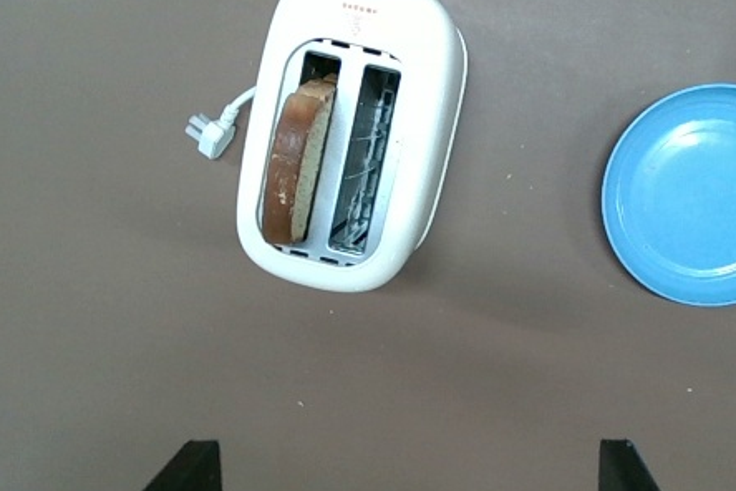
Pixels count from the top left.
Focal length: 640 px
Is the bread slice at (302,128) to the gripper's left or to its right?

Left

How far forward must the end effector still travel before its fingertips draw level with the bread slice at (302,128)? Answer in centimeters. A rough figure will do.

Roughly 23 cm

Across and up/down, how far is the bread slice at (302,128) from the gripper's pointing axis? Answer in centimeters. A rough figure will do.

Left by 8 cm and up by 9 cm

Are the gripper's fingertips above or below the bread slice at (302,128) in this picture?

Below

